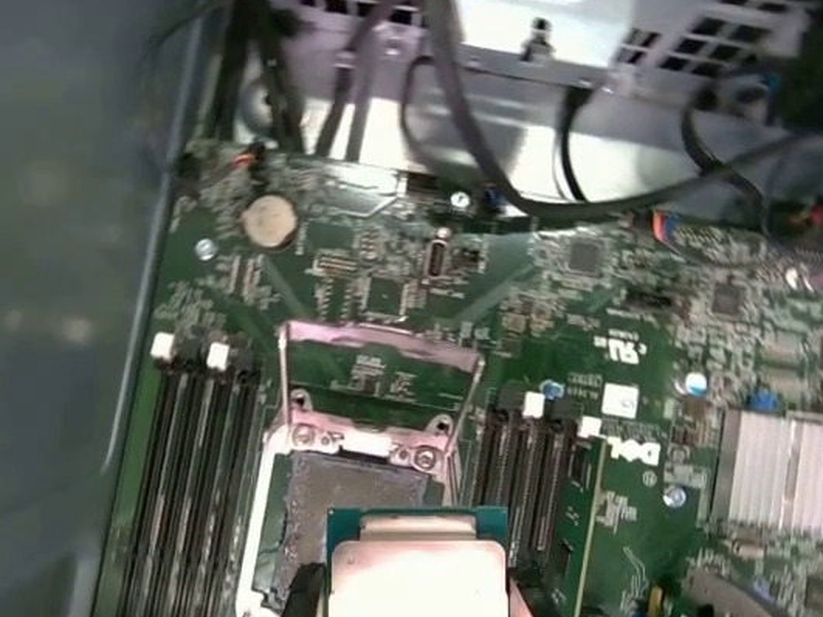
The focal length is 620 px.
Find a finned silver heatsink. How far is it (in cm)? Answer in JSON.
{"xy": [785, 467], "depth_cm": 22.8}
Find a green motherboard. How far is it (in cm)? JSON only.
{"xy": [668, 416], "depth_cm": 23.9}
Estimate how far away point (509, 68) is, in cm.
17.3
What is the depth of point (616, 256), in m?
0.244
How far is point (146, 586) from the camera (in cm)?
23.3
